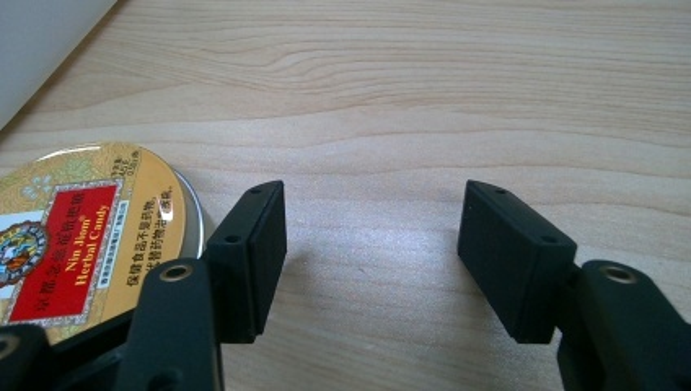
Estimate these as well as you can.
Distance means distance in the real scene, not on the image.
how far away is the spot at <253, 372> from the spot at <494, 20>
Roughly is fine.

Around 0.17 m, point to point.

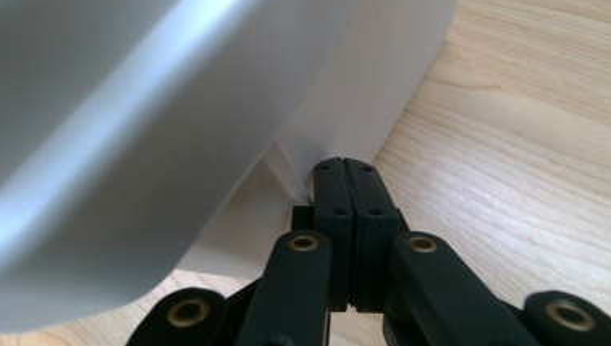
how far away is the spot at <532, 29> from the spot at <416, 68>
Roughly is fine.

Around 0.07 m, point to point.

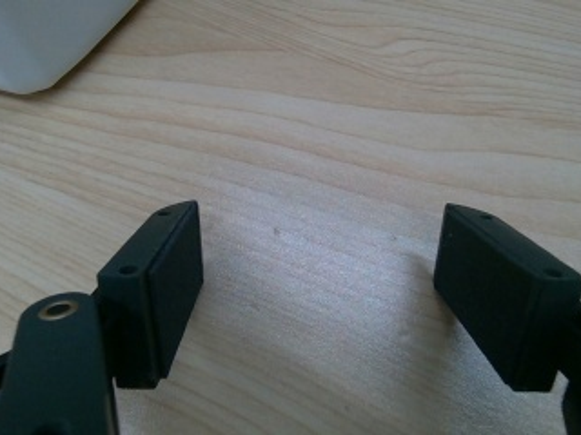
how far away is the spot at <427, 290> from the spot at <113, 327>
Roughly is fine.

Around 0.08 m, point to point.

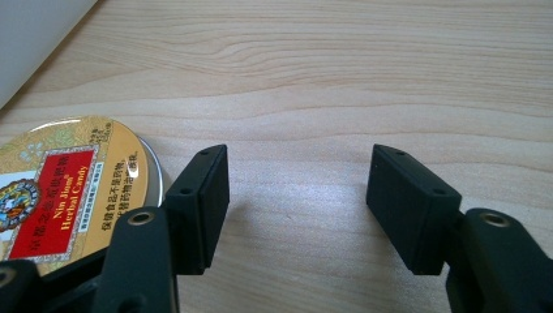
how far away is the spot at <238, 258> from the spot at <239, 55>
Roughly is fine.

Around 0.11 m, point to point.

